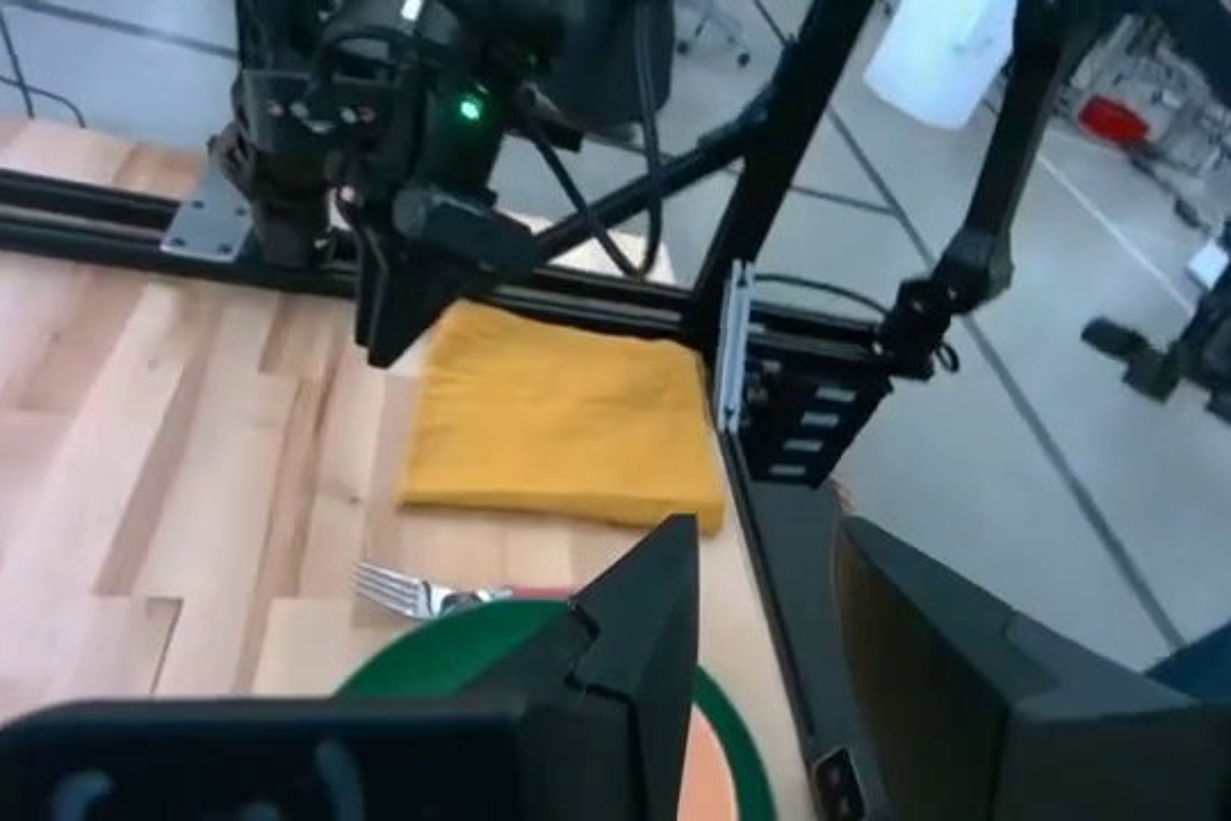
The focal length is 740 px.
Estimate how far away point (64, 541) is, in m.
0.433
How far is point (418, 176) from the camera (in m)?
0.347
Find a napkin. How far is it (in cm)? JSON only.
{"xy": [561, 429], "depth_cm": 61.4}
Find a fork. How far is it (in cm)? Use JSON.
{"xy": [425, 600], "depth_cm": 48.7}
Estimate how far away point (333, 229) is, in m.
0.612
